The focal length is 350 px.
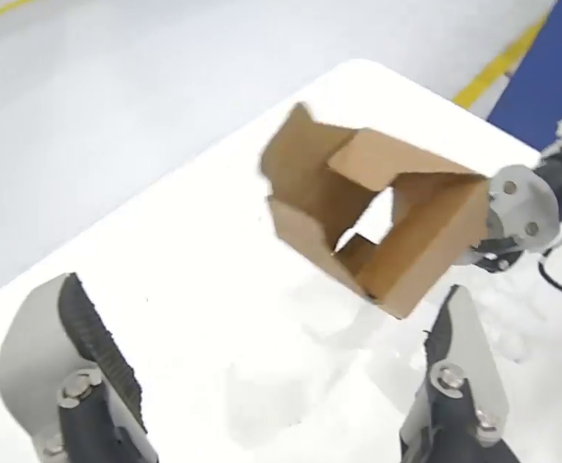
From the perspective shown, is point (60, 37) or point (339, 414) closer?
point (339, 414)

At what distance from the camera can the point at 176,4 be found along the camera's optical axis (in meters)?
2.271

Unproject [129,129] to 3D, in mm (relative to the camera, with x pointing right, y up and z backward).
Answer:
(-662, 441, -1608)

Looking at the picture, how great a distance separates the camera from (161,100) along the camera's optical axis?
1737 millimetres

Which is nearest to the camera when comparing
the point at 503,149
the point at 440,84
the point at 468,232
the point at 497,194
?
the point at 468,232

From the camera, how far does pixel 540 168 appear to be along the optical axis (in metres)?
0.302

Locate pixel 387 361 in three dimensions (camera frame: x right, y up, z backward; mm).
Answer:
(120, -145, -377)

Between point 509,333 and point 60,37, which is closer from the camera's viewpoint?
point 509,333

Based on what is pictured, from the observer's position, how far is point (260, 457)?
1.032ft

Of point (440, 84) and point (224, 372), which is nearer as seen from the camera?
point (224, 372)

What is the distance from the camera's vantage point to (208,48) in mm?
2015

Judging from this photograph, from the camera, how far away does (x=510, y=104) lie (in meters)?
1.330

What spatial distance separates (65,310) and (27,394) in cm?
2.1

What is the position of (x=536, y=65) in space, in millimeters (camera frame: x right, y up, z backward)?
(855, 560, -1199)

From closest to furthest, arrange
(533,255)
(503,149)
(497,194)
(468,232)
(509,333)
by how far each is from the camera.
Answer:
(468,232)
(497,194)
(509,333)
(533,255)
(503,149)

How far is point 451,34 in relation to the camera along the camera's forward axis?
7.422 ft

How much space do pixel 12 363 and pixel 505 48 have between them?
2830 millimetres

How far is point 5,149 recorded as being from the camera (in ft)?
4.927

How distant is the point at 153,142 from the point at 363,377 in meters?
1.469

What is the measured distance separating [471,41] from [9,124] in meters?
2.533

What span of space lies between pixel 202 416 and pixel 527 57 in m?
1.482

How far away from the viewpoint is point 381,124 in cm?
61.5

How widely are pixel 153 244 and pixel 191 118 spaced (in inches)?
53.05
